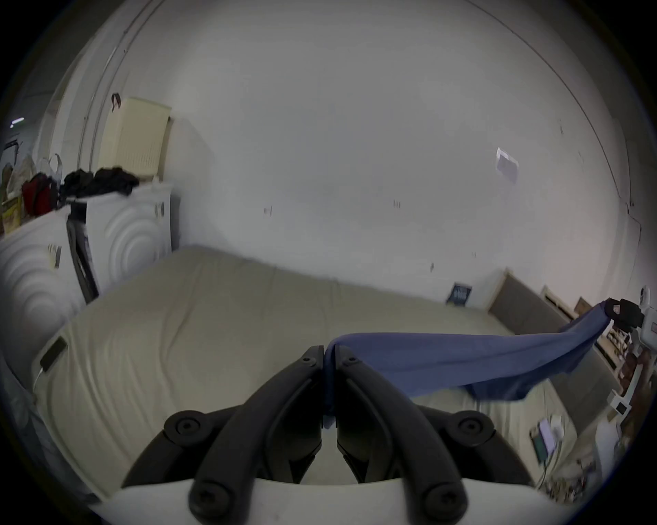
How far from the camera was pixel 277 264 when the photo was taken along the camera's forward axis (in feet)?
2.80

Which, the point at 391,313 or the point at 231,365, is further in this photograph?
the point at 391,313

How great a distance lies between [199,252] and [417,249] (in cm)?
95.3

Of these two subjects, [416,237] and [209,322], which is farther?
[416,237]

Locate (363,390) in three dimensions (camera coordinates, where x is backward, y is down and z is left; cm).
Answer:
(-6.4, 5.0, -1.4)

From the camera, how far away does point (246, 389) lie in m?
0.33

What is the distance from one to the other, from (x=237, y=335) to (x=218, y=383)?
0.15 m

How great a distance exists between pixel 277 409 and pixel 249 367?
1.365 feet

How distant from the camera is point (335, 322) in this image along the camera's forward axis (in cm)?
59.6

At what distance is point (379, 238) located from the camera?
2.437 feet

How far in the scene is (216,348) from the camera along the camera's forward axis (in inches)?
15.65

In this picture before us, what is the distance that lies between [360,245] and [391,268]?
0.17 metres

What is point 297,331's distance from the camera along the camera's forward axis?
525 mm

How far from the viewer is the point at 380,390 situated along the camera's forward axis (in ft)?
0.20

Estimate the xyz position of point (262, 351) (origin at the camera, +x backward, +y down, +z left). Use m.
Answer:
(-0.434, 0.220, 0.164)

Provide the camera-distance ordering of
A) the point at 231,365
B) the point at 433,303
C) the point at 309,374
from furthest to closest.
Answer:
the point at 433,303 > the point at 231,365 > the point at 309,374

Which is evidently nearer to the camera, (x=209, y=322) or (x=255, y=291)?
(x=209, y=322)

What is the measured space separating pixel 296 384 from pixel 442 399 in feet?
1.72

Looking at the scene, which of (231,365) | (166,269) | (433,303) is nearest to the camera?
(231,365)

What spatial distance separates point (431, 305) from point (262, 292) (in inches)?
28.72

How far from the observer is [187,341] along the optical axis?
0.38m

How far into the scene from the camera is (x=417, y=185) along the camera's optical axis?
0.65 metres

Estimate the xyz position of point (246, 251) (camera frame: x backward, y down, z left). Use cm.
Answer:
(-85.4, -5.3, 38.2)
